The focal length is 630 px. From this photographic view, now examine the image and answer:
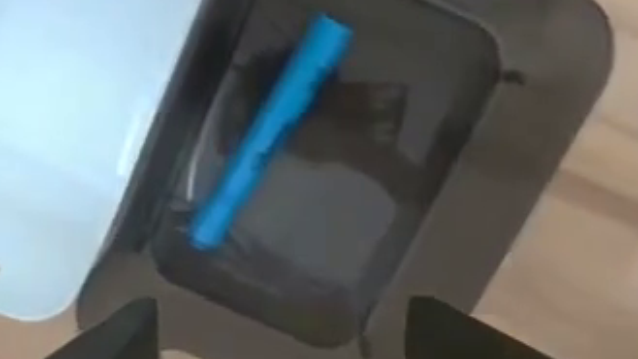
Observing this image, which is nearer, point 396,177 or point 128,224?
point 128,224

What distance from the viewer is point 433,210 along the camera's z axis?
0.318 meters

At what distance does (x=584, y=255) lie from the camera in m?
0.327

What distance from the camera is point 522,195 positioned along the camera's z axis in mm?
251

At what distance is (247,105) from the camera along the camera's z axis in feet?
1.003

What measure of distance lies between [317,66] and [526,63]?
9.0 cm

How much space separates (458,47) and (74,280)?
20.1cm

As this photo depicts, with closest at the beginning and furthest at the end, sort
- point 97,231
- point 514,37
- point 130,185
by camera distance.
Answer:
1. point 130,185
2. point 514,37
3. point 97,231

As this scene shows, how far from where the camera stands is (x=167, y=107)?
0.829 feet

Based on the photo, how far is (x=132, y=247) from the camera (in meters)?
0.303

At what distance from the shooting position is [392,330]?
313mm

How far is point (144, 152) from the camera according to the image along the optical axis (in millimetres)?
256

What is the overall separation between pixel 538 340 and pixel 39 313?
9.61 inches

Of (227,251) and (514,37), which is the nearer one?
(514,37)

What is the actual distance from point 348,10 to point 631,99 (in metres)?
0.137

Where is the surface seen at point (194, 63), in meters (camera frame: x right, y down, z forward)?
(-0.052, -0.048, 0.260)

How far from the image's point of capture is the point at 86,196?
0.311m

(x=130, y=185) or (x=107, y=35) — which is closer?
(x=130, y=185)

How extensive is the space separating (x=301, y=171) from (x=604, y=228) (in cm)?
14.9

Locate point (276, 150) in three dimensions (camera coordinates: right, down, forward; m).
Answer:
(-0.022, -0.014, 0.309)

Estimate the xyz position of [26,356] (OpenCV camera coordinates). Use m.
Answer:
(-0.164, 0.098, 0.326)

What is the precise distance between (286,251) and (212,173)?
54 mm

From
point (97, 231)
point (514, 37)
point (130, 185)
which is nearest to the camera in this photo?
point (130, 185)
